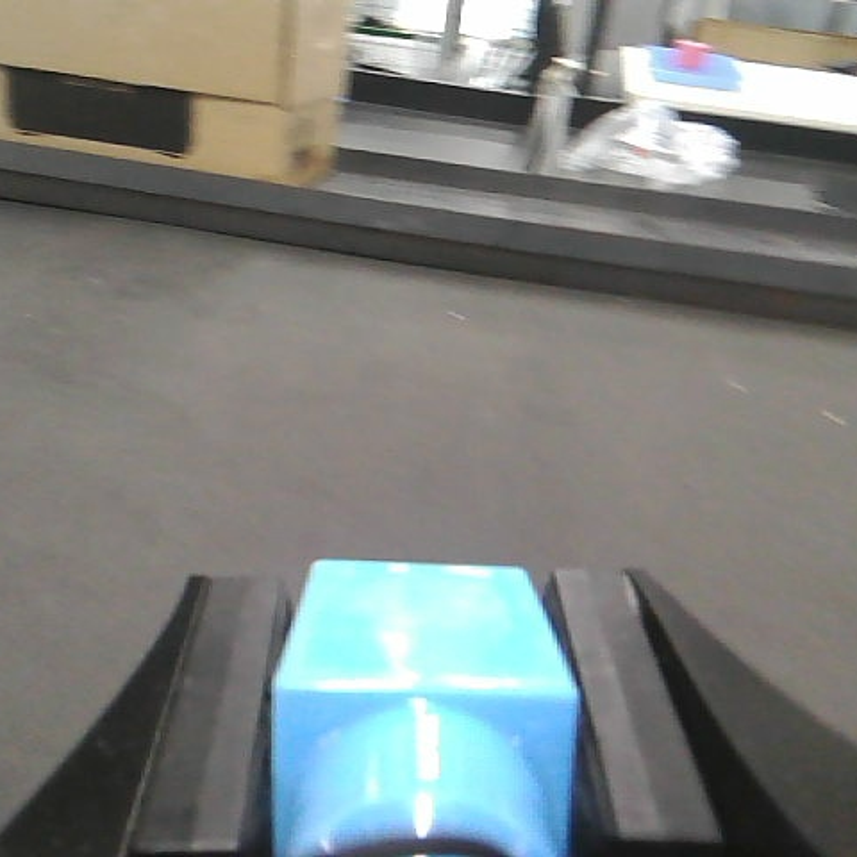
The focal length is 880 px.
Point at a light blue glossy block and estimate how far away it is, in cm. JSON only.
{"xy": [425, 697], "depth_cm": 9.2}
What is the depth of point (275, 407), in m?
0.820
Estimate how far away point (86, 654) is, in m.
0.560
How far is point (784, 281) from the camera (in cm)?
102.2
